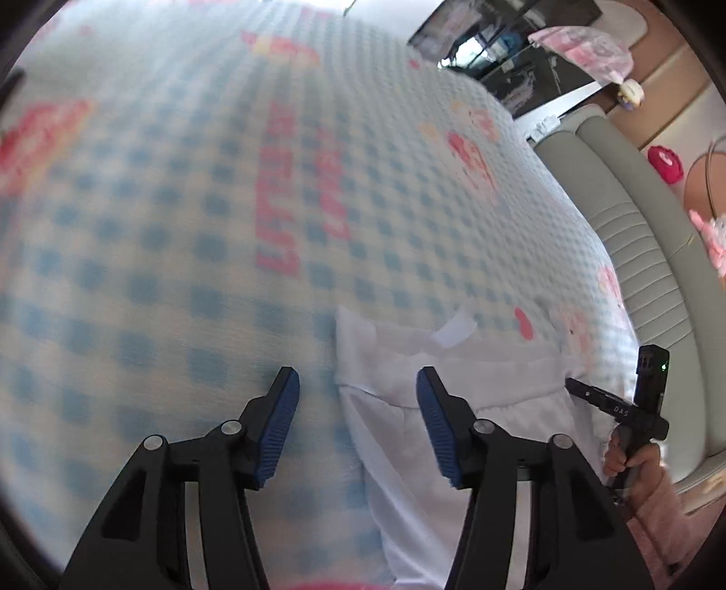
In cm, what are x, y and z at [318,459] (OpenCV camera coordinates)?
(-1.5, 6.3, 9.9)

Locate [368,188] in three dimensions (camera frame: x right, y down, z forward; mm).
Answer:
(9, -85, 198)

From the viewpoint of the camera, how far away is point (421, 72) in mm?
443

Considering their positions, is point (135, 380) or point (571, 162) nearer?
point (135, 380)

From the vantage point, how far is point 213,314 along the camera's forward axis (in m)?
0.10

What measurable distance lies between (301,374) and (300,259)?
58 mm

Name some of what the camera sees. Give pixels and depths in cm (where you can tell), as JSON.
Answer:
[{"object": "white garment", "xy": [409, 436], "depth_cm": 12.4}, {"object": "padded grey-green headboard", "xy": [635, 227]}, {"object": "blue-checked bedspread", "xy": [182, 227], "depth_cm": 11.0}, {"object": "white tag", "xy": [454, 329]}]

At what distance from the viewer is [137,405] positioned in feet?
0.24

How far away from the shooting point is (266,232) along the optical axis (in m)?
0.13

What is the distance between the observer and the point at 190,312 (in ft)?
0.32

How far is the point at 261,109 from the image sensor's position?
0.17 metres

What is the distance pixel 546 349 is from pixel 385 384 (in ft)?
0.79

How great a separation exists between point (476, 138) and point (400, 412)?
58.8 cm

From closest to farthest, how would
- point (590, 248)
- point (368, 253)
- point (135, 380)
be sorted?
point (135, 380) → point (368, 253) → point (590, 248)

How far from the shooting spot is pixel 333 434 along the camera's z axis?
0.352ft

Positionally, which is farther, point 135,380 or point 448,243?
point 448,243

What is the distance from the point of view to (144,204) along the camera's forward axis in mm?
102

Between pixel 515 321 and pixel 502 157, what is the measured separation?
491 mm
